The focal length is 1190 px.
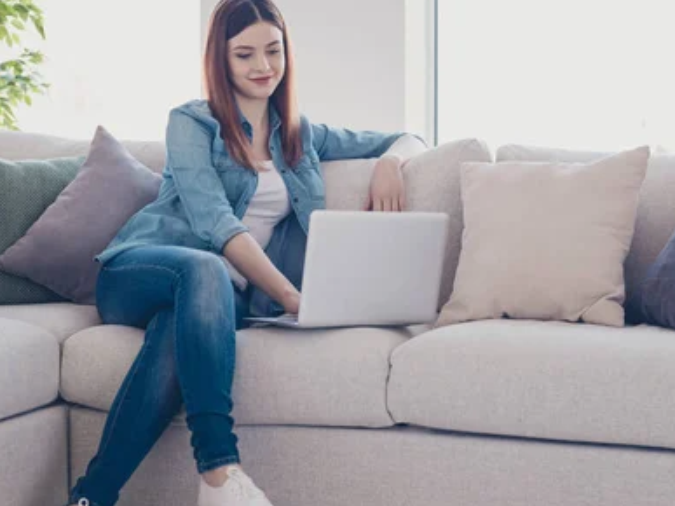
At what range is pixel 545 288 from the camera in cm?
264

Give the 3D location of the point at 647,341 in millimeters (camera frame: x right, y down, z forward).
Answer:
(607, 172, 2322)

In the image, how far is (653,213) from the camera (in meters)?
2.82

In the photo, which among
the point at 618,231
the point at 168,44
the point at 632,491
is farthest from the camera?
the point at 168,44

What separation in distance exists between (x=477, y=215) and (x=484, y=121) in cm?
186

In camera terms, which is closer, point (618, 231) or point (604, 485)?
point (604, 485)

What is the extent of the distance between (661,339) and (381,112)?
223 cm

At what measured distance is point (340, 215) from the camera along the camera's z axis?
2377 millimetres

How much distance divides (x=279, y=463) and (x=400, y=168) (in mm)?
903

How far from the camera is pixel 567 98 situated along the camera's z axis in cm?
442

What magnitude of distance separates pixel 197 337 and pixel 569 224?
904 millimetres

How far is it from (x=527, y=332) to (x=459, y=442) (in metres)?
0.26

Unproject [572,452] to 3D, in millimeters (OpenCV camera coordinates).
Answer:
(456, 386, 2289)

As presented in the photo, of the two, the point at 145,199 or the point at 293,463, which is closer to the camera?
the point at 293,463

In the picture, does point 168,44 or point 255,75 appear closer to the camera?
point 255,75

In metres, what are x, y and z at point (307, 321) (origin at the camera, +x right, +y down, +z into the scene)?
(-0.06, 0.14, 2.45)

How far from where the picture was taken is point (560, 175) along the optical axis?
2760 millimetres

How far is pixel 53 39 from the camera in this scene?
5410mm

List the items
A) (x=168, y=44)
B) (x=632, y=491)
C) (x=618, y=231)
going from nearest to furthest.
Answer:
(x=632, y=491), (x=618, y=231), (x=168, y=44)

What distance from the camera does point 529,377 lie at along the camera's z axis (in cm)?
229

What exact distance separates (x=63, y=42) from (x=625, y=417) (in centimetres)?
383

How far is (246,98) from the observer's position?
9.58ft

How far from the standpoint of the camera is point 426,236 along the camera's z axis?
2.55m
